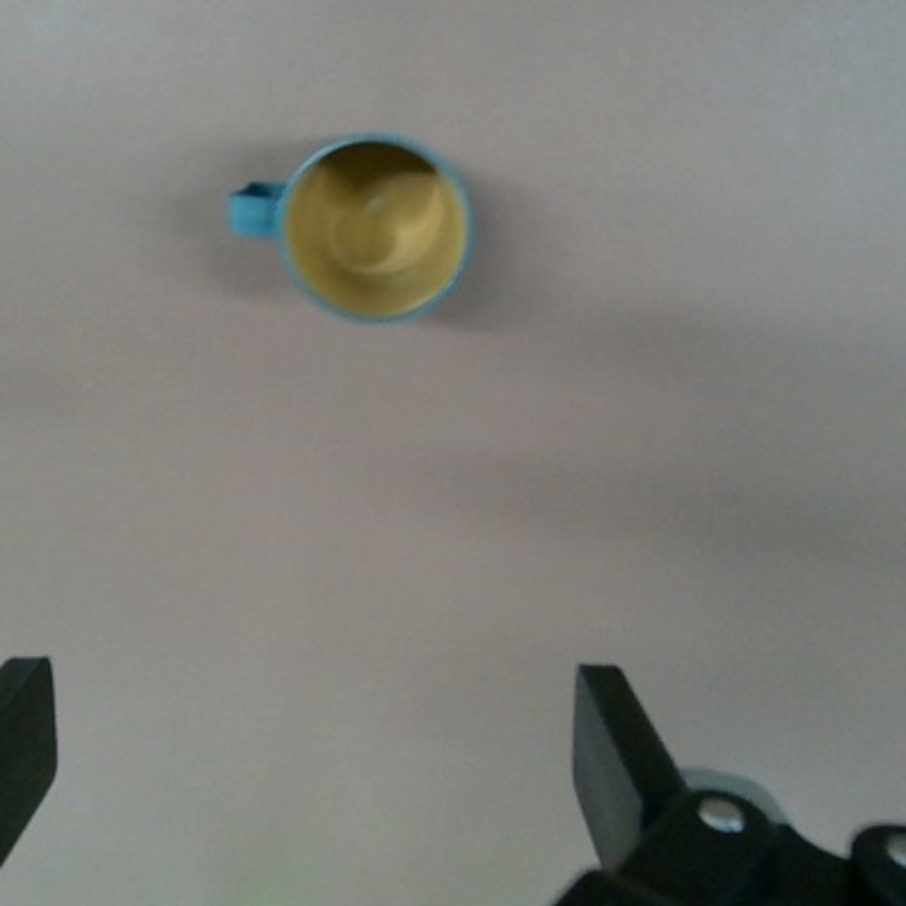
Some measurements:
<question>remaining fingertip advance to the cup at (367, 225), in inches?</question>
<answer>That'd be 12.7 in.</answer>
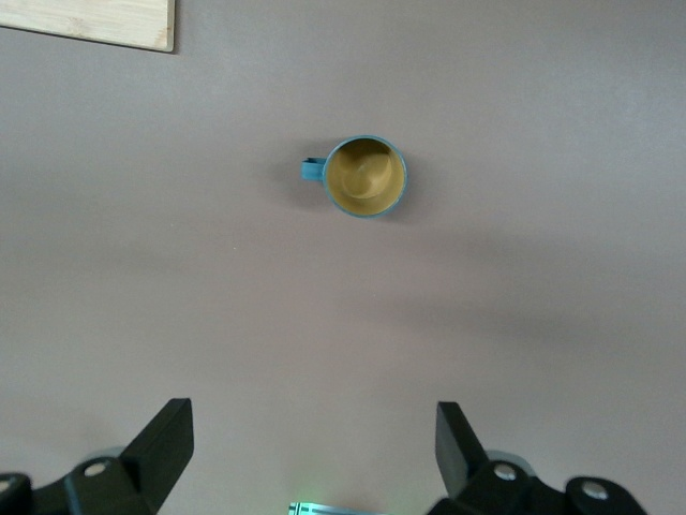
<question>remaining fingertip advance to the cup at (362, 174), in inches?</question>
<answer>That'd be 14.0 in.</answer>
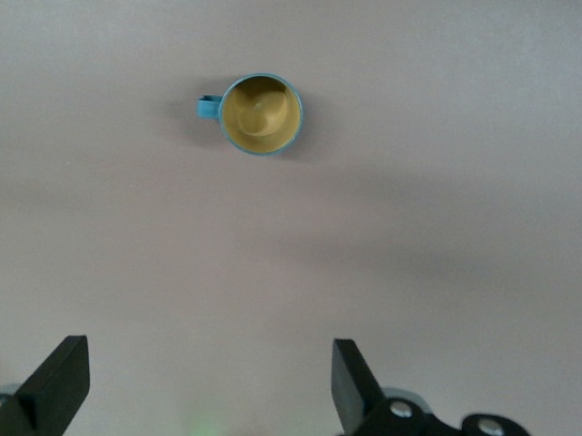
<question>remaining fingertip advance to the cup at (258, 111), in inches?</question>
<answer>That'd be 14.0 in.</answer>
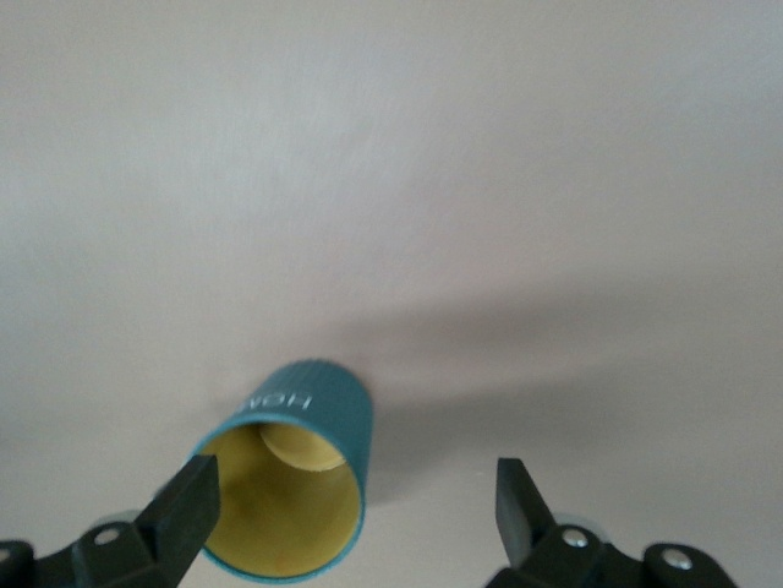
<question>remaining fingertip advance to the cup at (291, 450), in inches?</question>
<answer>That'd be 4.9 in.</answer>
